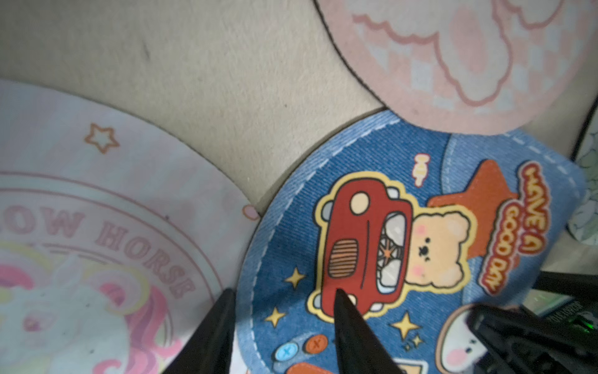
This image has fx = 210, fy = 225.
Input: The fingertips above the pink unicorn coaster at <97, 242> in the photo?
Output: No.
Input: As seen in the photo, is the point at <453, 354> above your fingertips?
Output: No.
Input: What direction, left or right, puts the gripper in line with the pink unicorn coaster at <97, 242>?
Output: Confirmed: left.
